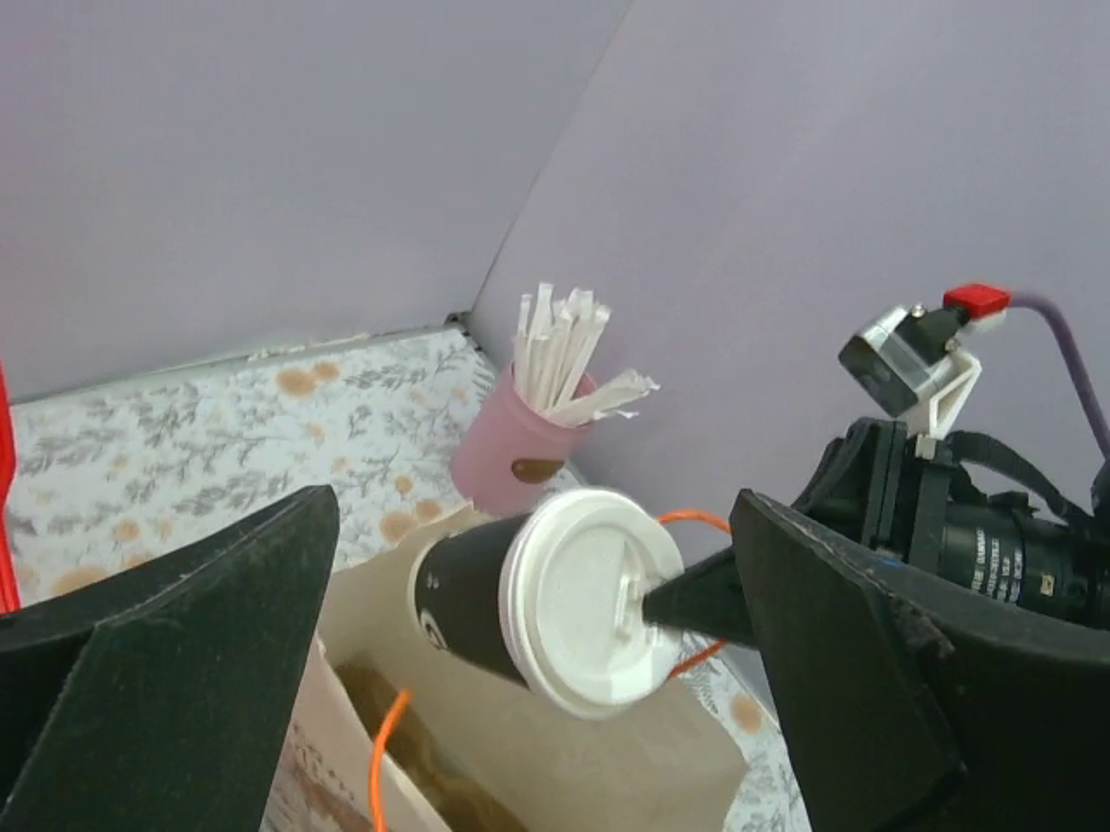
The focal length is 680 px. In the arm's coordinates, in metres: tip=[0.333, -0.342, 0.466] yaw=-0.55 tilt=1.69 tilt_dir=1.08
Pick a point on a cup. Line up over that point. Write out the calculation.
Cup: at (529, 597)
Spot straight below the gripper: below the picture
Gap right in the picture: about 0.043 m
Gap up in the picture: about 0.043 m
Picture right, in the arm's axes = (cos(yaw), sin(yaw)) = (cos(-0.55), sin(-0.55)) = (0.853, -0.523)
Picture up, in the arm's axes = (-sin(yaw), cos(yaw)) = (0.523, 0.853)
Move = gap right * picture right + gap up * picture up = 0.043 * (0.853, -0.523) + 0.043 * (0.523, 0.853) = (0.059, 0.014) m
Target = tip + move = (0.333, -0.342) + (0.059, 0.014) = (0.392, -0.328) m
Length of the move = sqrt(0.059^2 + 0.014^2) = 0.061 m
Lined up to begin with (within 0.02 m)? 0.061 >= 0.02, so no
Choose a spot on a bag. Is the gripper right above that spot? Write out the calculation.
Bag: at (656, 767)
Spot straight below the gripper: below the picture
Gap right in the picture: about 0.187 m
Gap up in the picture: about 0.050 m
Picture right, in the arm's axes = (cos(yaw), sin(yaw)) = (cos(-0.55), sin(-0.55)) = (0.853, -0.523)
Picture up, in the arm's axes = (-sin(yaw), cos(yaw)) = (0.523, 0.853)
Move = gap right * picture right + gap up * picture up = 0.187 * (0.853, -0.523) + 0.050 * (0.523, 0.853) = (0.186, -0.055) m
Target = tip + move = (0.333, -0.342) + (0.186, -0.055) = (0.519, -0.397) m
Length of the move = sqrt(0.186^2 + (-0.055)^2) = 0.194 m
Lined up (within 0.02 m)? 0.194 >= 0.02, so no
